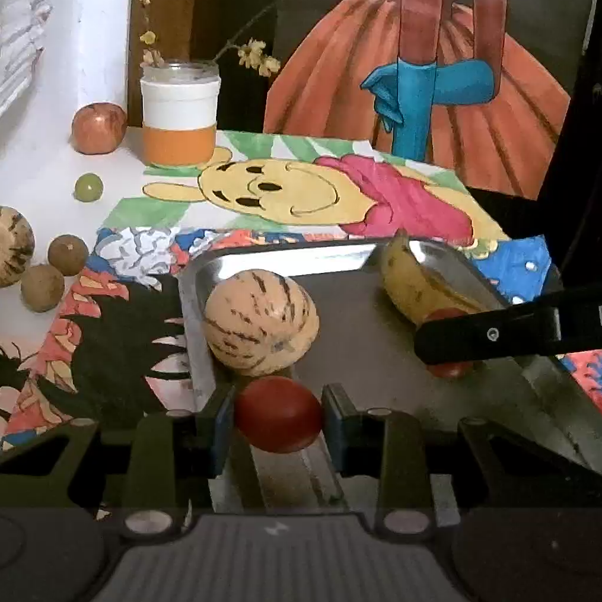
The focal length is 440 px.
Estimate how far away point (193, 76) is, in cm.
40.1
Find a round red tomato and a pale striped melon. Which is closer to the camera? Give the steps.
Round red tomato: pixel (278, 414), depth ≈ 13.4 cm
Pale striped melon: pixel (260, 320), depth ≈ 19.7 cm
Comparison: 13.4 < 19.7
Answer: round red tomato
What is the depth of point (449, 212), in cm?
44.8
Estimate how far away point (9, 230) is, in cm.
23.9
